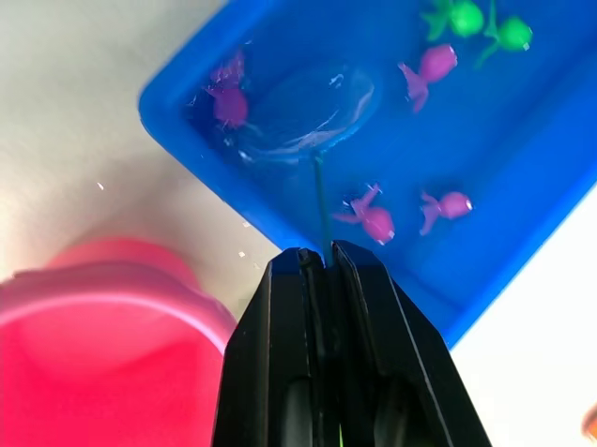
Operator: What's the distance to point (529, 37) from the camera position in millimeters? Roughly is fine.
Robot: roughly 217 millimeters
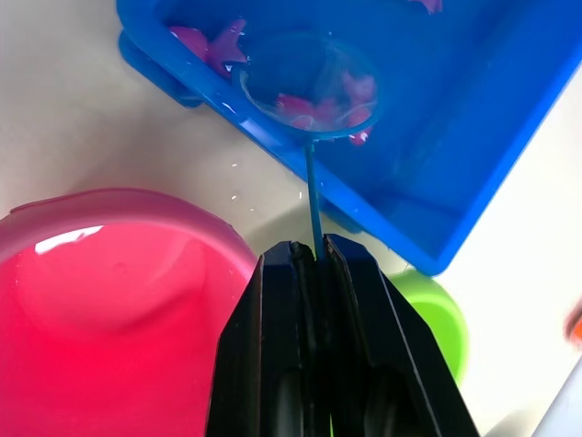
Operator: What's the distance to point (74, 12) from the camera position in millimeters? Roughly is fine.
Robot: roughly 166 millimeters
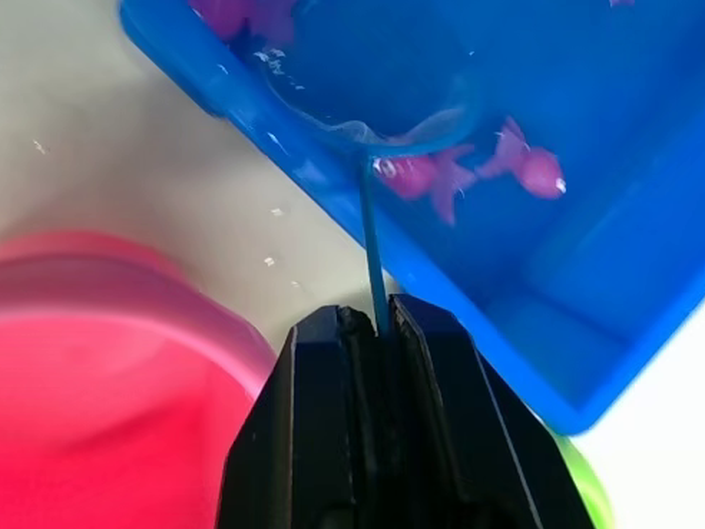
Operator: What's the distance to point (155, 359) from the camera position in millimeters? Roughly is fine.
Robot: roughly 190 millimeters
